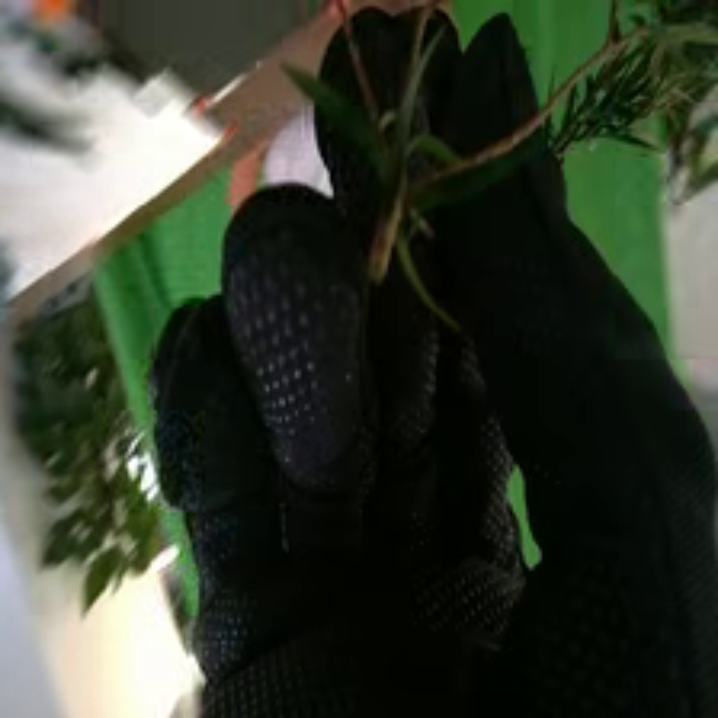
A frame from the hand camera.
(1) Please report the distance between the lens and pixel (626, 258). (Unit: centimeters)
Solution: approx. 63.6 centimeters
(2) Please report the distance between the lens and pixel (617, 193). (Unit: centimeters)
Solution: approx. 61.8 centimeters
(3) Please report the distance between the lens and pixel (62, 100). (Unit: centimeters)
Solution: approx. 15.5 centimeters
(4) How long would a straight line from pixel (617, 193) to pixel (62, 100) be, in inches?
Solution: approx. 29.1 inches
